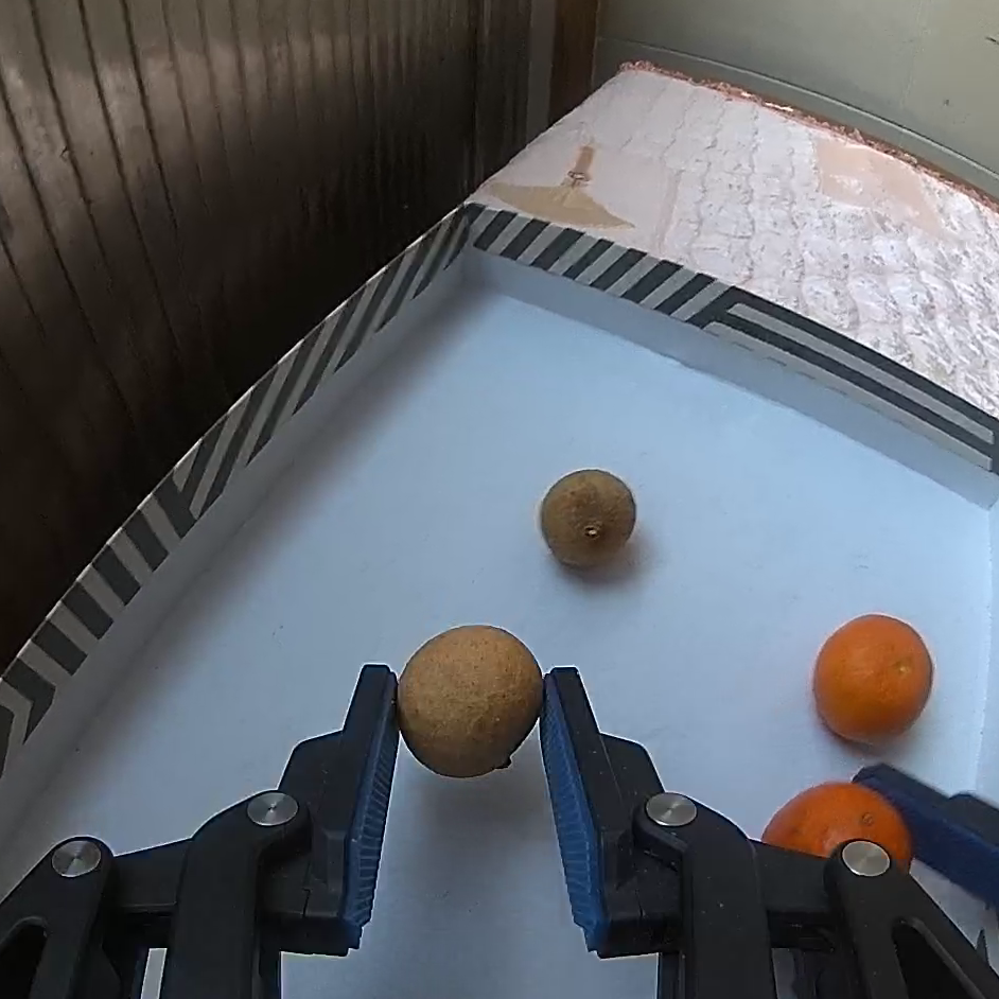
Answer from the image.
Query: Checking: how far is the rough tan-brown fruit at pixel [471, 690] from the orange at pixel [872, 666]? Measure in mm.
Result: roughly 96 millimeters
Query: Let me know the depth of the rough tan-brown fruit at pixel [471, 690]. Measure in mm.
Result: Maybe 107 millimeters.
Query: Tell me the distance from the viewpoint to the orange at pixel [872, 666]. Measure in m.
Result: Its depth is about 0.13 meters.
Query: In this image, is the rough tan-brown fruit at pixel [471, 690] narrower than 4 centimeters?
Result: Yep.
